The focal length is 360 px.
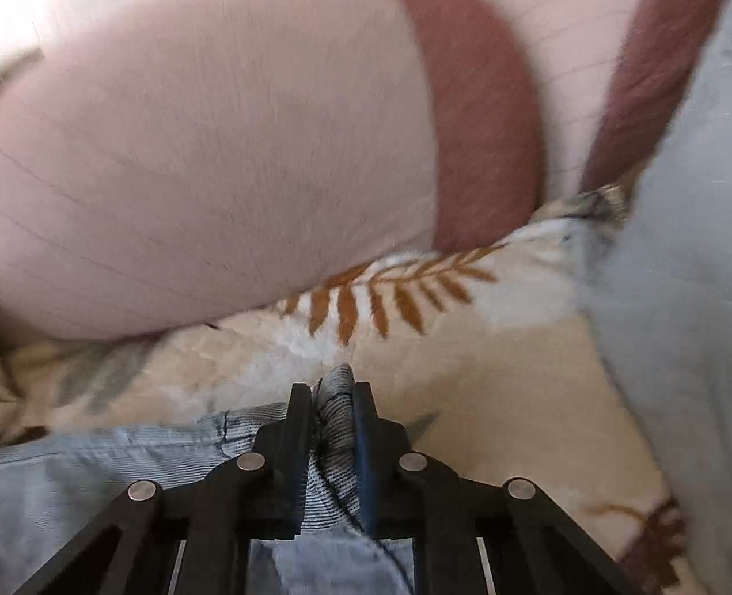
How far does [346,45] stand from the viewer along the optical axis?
0.154 metres

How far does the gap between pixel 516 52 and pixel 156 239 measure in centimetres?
27.2

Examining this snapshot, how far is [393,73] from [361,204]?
0.077 m

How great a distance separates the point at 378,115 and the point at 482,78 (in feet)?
0.246

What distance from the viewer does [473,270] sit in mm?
210

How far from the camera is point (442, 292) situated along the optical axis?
0.664 ft

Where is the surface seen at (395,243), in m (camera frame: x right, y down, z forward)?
(0.018, -0.033, 0.214)

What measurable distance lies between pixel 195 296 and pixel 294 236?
74 mm

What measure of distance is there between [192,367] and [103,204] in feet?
0.368

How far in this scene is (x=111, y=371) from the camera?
192 mm

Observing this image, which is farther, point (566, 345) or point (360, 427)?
point (566, 345)

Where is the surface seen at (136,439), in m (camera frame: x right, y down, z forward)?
(-0.111, 0.071, 0.137)

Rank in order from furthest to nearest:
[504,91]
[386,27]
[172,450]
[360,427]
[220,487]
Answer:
[504,91], [386,27], [172,450], [360,427], [220,487]

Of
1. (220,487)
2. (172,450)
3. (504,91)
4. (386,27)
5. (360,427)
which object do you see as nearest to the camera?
(220,487)

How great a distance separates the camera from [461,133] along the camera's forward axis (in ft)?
0.604

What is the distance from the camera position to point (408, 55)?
0.160 meters

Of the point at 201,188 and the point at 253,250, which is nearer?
the point at 201,188

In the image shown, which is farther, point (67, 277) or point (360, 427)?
point (67, 277)

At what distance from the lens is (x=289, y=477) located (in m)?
0.075

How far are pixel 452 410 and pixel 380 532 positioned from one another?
4.11 inches

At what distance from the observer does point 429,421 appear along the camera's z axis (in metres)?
0.160

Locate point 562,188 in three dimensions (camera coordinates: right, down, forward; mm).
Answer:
(155, -84, 236)

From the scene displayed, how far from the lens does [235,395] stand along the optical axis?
0.581ft
